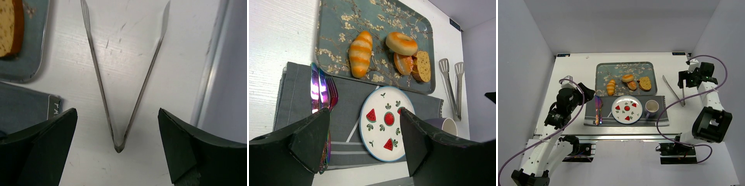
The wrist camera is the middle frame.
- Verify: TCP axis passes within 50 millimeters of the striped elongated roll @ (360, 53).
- Nope
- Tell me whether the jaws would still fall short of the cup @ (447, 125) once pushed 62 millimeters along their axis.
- Yep
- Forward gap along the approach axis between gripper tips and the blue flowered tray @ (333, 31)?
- 280 millimeters
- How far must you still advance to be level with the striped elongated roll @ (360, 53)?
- 232 millimeters
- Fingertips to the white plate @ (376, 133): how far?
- 269 millimeters
